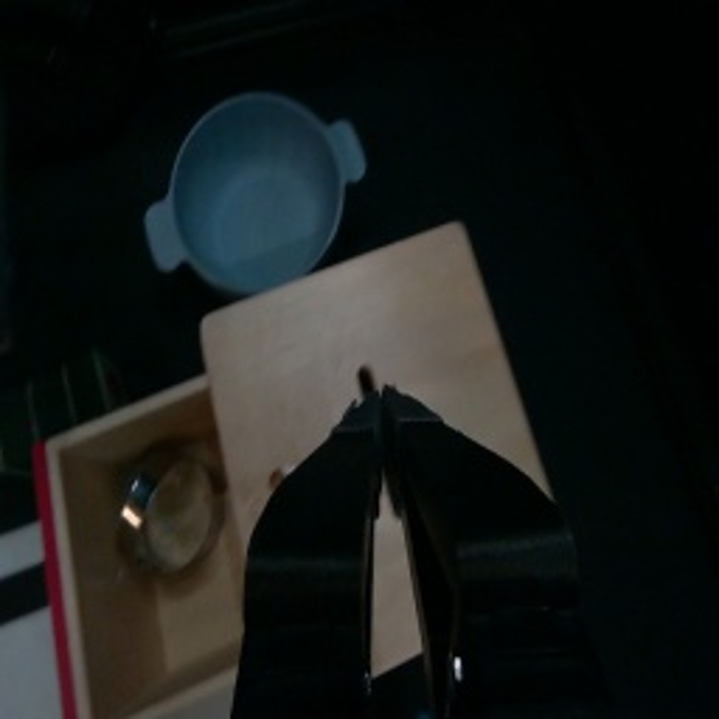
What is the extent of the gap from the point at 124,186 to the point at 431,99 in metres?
0.278

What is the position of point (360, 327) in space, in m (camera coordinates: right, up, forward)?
(0.001, 0.013, 0.230)

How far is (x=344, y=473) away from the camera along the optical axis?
3.66 inches

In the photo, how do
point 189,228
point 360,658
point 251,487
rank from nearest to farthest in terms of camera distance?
point 360,658, point 251,487, point 189,228

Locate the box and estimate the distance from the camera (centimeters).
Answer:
(366,327), 23.1 centimeters

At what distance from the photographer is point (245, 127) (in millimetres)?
337

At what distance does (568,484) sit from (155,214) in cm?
33.2

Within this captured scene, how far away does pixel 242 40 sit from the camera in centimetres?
40.7

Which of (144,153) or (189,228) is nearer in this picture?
(189,228)

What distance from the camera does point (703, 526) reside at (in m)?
0.343

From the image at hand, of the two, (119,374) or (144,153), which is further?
(144,153)

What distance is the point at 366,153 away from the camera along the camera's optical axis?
39.2 cm

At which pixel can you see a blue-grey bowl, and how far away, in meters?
(254, 192), 0.348 meters

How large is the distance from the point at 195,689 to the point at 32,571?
0.161 m

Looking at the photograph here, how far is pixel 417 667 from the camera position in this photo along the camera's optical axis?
0.937 ft

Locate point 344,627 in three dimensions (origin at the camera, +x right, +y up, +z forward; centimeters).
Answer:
(-0.2, -3.2, 7.0)

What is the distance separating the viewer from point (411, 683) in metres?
0.284

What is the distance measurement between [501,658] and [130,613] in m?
0.245

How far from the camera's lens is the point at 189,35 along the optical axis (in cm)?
39.4
